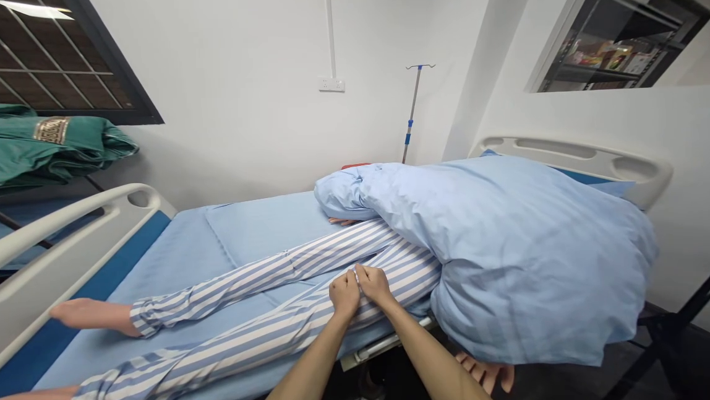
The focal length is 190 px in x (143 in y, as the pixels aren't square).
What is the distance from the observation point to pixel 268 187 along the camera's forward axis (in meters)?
1.58

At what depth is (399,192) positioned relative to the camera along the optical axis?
1.807ft

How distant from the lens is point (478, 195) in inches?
18.35

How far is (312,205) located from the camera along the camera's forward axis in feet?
3.37

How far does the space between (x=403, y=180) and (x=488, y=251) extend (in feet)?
1.05

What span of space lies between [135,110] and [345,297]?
155.3 centimetres

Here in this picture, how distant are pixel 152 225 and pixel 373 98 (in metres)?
1.51

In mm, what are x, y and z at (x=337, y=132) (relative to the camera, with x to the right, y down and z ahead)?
(-129, -668, 1420)

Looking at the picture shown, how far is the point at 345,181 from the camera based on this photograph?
0.77 metres

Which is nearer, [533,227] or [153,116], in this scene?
[533,227]

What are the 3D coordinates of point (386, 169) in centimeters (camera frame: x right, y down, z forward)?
(11.4, -14.8, 69.8)

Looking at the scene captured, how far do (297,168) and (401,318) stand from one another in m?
1.44

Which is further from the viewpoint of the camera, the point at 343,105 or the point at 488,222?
the point at 343,105

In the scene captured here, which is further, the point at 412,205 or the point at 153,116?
the point at 153,116

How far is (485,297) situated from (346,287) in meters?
0.27

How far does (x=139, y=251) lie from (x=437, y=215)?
1.02m

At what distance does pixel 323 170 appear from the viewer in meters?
1.57

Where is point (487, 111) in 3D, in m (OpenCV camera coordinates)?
(0.977, -0.857, 1.339)

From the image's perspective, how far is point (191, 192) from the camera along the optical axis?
4.864 ft

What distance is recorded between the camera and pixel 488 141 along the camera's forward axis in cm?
142.3

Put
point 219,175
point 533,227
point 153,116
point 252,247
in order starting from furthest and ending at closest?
point 219,175 → point 153,116 → point 252,247 → point 533,227

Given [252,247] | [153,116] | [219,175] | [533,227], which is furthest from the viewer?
[219,175]

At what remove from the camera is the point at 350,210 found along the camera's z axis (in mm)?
757
